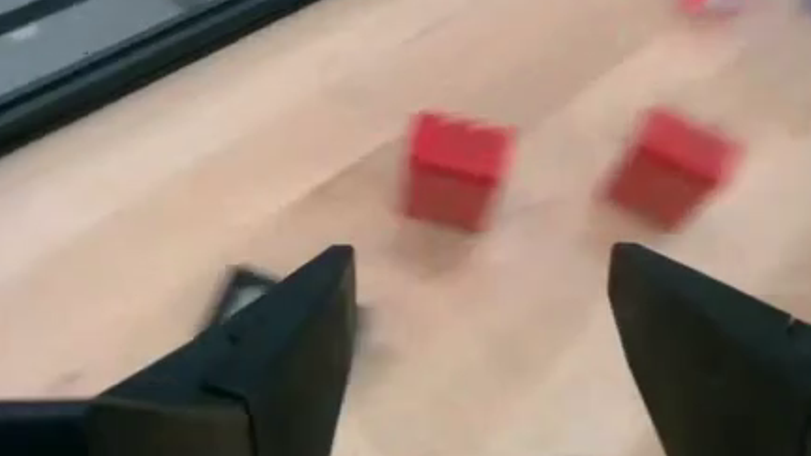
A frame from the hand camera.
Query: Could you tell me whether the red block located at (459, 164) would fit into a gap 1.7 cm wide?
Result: no
